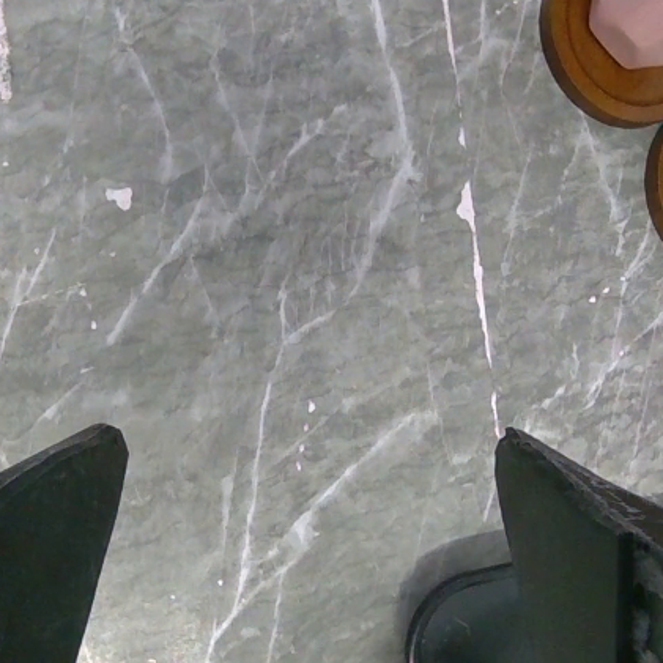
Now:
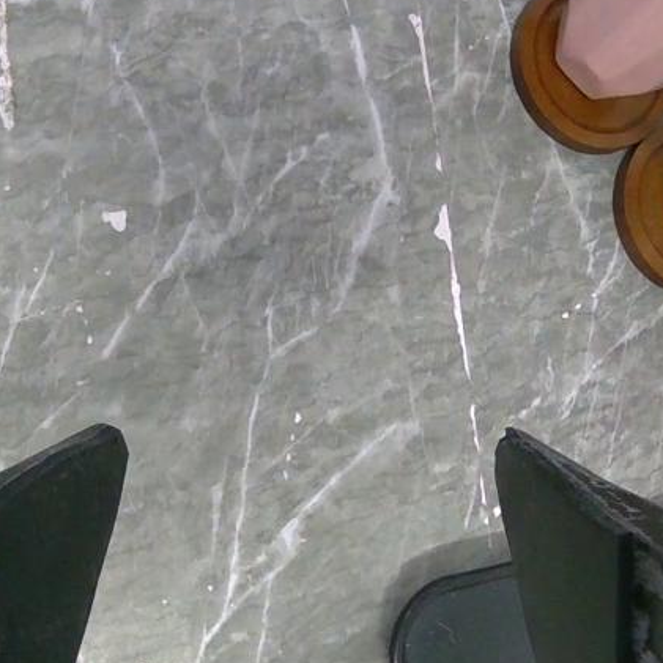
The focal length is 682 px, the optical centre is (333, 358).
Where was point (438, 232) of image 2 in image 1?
[460, 211]
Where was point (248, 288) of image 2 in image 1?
[259, 271]
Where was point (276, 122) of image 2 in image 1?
[290, 92]
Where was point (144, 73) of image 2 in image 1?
[149, 39]
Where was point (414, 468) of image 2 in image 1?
[433, 459]
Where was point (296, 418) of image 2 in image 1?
[310, 407]
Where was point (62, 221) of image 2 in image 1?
[64, 199]
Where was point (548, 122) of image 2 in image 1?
[579, 93]
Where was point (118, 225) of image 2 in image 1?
[123, 204]
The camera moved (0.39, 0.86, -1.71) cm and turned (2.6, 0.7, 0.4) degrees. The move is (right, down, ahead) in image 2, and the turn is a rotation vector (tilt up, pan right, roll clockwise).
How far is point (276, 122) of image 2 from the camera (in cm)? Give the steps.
Same point in image 1: (290, 92)
Lens distortion: small
Corrected for the turn = (290, 92) rotated by (-2.6, -0.7, -0.4) degrees = (281, 127)
Disparity in x = 281 - 276 = 5 px, too small to triangulate
Estimated depth ≈ 36.6 cm
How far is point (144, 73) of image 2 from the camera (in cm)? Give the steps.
Same point in image 1: (149, 39)
Lens distortion: small
Corrected for the turn = (149, 39) rotated by (-2.6, -0.7, -0.4) degrees = (142, 76)
Disparity in y = 76 - 73 = 3 px, too small to triangulate
Estimated depth ≈ 34.9 cm
